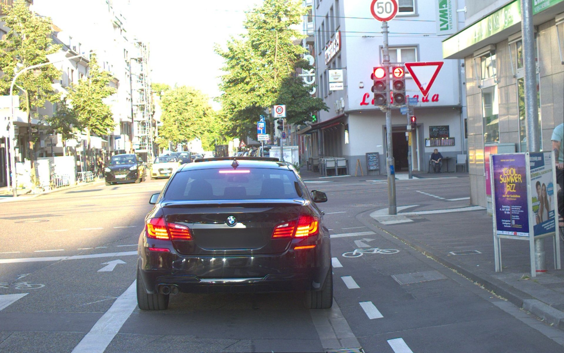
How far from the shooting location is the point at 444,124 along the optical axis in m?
50.2

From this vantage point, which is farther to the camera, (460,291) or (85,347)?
(460,291)

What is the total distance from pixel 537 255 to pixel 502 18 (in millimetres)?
6677

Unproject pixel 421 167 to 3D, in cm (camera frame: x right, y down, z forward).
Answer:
(736, -30, 5245)

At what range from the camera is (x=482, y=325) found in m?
8.38

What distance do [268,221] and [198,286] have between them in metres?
0.84

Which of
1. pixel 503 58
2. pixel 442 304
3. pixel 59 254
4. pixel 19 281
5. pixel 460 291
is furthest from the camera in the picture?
pixel 503 58

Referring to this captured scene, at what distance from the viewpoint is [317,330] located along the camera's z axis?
888 centimetres

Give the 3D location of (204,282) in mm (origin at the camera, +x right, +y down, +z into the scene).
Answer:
(-662, 949, 8803)

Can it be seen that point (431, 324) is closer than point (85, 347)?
No

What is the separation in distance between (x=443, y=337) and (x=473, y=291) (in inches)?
92.8

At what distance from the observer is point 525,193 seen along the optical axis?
33.8 feet

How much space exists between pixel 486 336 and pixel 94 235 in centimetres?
1234

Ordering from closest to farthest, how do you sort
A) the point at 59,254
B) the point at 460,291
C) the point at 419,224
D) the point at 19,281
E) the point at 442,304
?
1. the point at 442,304
2. the point at 460,291
3. the point at 19,281
4. the point at 59,254
5. the point at 419,224

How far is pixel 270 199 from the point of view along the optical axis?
29.2ft

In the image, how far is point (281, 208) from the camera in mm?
9110

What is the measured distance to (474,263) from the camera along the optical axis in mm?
12056

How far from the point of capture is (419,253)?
14.1m

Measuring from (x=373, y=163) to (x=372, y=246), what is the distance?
115 feet

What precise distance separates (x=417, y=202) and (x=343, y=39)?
32.1m

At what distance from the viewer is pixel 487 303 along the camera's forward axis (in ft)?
30.9

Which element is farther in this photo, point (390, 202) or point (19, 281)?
point (390, 202)

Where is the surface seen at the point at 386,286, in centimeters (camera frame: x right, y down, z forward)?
(119, 126, 1129)
